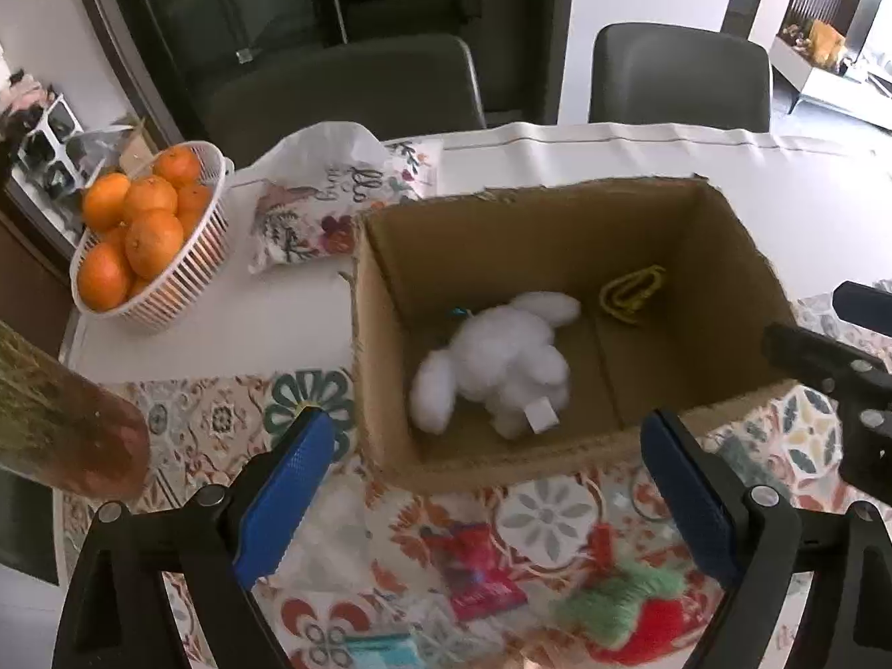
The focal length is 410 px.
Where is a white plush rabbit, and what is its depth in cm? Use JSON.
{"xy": [500, 360], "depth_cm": 27.0}
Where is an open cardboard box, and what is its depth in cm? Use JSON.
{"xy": [745, 259], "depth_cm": 22.3}
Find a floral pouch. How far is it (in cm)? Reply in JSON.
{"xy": [326, 207], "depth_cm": 35.7}
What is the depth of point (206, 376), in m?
0.33
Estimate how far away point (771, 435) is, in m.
0.30
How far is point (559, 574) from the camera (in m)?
0.26
